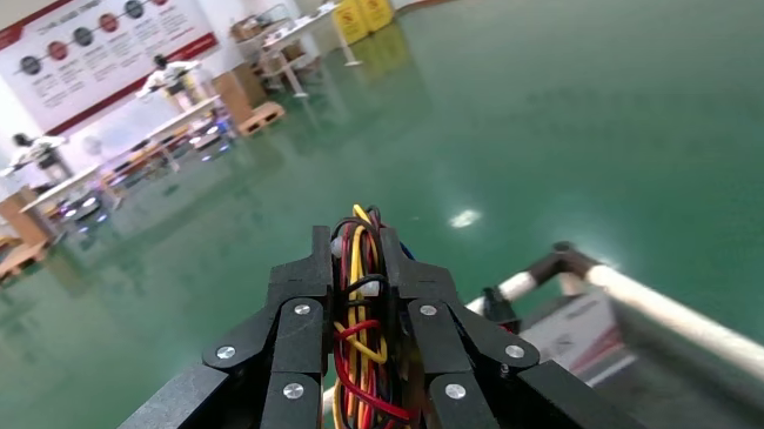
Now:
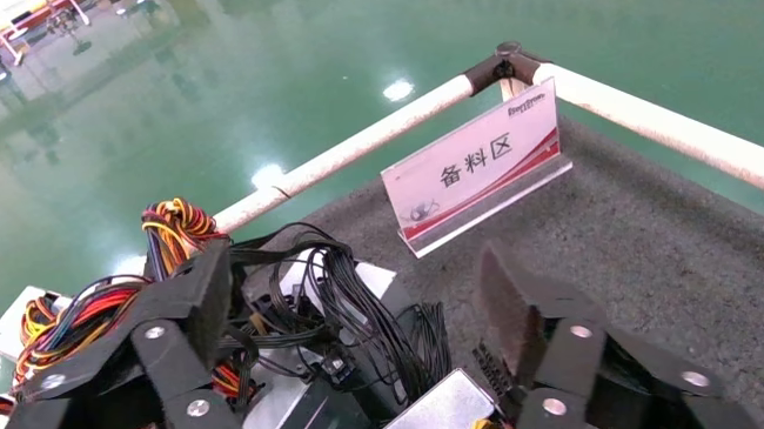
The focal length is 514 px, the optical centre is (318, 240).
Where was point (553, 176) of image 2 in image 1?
[618, 367]
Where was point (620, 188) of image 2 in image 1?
[682, 383]
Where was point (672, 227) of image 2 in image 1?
out of view
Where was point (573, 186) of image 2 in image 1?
[638, 379]
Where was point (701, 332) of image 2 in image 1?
out of view
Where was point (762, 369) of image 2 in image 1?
out of view
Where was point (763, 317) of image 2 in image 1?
out of view
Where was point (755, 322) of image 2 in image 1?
out of view
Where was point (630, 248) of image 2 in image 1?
out of view
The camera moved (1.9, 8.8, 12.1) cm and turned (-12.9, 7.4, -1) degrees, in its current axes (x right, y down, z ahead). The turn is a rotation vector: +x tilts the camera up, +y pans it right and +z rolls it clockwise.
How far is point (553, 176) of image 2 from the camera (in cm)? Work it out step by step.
Same point in image 1: (618, 367)
Lens distortion: small
Without the rotation = (618, 367) rotated by (12.9, -7.4, 1) degrees = (527, 249)
Disparity in y = 249 - 176 = 73 px
Pixels from centre = 249 - 240 = 9 px
Depth = (focal length * move down - pixels from centre * move ahead) / disparity = (514 * 8.8 - 9 * 12.1) / 73 = (4523.2 - 108.9) / 73 = 4414.3 / 73 = 60.5 cm
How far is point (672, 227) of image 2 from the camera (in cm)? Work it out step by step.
Same point in image 1: out of view, so can't triangulate
Depth by eye: about 49.2 cm
